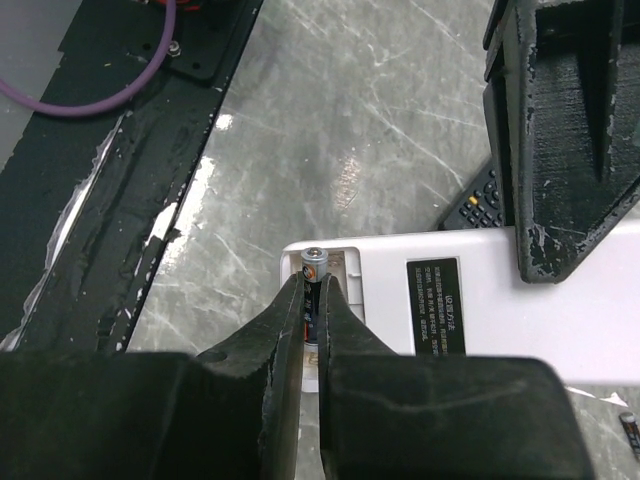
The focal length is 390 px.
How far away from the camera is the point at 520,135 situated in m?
0.12

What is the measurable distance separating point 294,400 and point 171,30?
0.32 metres

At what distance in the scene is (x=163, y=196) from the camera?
0.30 m

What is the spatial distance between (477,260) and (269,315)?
0.238ft

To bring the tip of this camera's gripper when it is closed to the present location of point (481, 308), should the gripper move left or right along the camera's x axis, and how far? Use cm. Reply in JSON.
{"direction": "right", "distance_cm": 5.7}

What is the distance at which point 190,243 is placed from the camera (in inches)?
11.75

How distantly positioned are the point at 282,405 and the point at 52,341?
0.815 ft

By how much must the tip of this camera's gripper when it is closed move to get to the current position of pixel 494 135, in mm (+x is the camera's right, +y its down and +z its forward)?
(71, -59, 4)

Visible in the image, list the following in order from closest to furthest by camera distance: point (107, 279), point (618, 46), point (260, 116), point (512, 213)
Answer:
1. point (618, 46)
2. point (512, 213)
3. point (107, 279)
4. point (260, 116)

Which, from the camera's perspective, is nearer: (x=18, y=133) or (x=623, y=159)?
(x=623, y=159)

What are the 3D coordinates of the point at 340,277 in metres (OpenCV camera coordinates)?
(0.005, 0.015, 0.148)

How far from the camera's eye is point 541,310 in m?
0.13

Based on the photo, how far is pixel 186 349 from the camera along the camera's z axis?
28.1cm

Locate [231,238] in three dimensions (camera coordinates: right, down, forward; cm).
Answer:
(-7.5, 0.1, 30.7)

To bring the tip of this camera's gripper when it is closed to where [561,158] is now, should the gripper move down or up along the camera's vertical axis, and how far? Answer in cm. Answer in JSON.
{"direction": "up", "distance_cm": 4.2}

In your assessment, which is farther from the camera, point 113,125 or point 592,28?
point 113,125

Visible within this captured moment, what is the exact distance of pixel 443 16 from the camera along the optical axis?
0.41m

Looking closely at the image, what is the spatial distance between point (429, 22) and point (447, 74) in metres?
0.06

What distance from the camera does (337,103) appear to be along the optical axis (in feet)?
1.16

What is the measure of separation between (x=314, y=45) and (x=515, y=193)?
0.976 ft

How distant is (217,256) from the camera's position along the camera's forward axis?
0.988ft

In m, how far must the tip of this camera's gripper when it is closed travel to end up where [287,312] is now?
0.04

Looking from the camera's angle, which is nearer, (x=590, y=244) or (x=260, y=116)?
(x=590, y=244)

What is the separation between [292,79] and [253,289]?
189mm

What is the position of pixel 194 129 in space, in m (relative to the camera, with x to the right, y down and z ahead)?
(-0.107, -0.088, 0.317)

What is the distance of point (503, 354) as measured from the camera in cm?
13.1

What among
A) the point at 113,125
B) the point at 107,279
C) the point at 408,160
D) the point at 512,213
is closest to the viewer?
the point at 512,213
